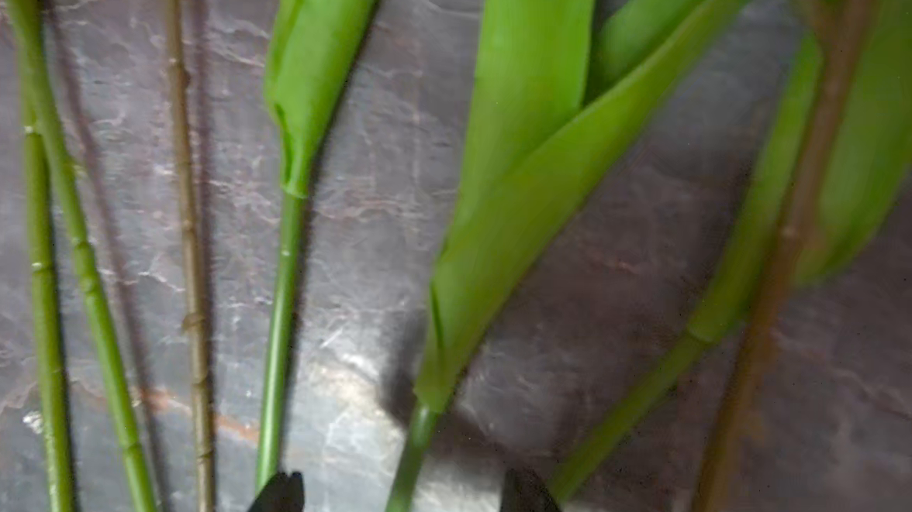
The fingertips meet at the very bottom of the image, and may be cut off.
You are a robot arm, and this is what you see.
jaw tip to the brownish stem at x=195, y=265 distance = 7.0 centimeters.
